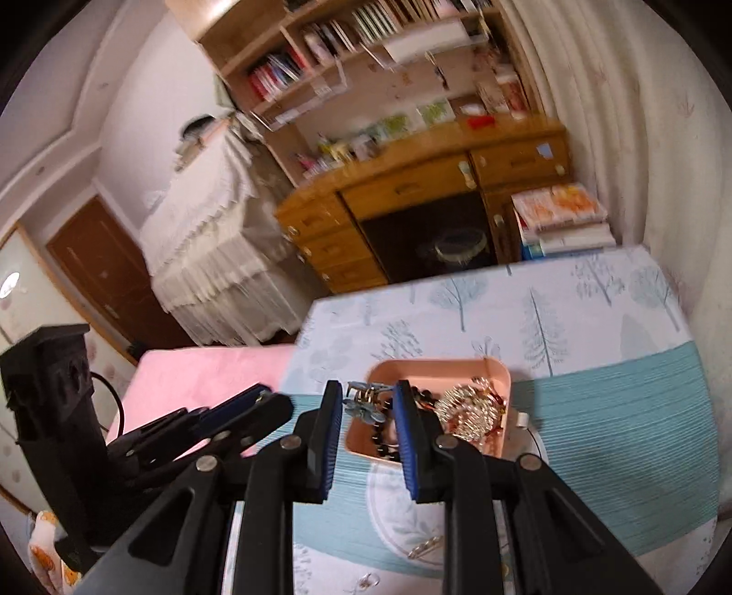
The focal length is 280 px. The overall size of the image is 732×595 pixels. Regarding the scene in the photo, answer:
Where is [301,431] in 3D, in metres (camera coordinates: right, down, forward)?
(-0.023, 0.040, 0.088)

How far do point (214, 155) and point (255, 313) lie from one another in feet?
3.07

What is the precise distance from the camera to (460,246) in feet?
3.92

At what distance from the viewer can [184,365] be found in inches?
40.92

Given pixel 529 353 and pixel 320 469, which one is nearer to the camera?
pixel 320 469

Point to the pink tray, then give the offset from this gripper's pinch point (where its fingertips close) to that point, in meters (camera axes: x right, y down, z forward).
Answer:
[497, 372], offset (0.145, 0.028, 0.159)

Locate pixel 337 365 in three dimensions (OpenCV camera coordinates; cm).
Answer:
(-4.9, 8.1, 45.3)

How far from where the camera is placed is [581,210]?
1.752 ft

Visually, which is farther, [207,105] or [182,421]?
[207,105]

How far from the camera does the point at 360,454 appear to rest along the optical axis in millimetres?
279

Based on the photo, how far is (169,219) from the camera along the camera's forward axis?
4.676ft

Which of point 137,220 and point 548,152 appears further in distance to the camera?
point 137,220

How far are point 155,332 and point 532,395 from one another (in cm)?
346.0

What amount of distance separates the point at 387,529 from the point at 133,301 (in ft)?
11.20

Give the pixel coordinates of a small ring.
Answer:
[366,582]

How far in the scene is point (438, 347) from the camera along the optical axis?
1.257ft

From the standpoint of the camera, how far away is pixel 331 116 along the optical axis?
1189mm

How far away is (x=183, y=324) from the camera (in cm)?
203.7

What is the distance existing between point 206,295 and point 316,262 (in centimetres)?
83.4

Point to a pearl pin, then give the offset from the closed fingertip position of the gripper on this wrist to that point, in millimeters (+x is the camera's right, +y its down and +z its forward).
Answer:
[426,547], offset (60, 205, 83)
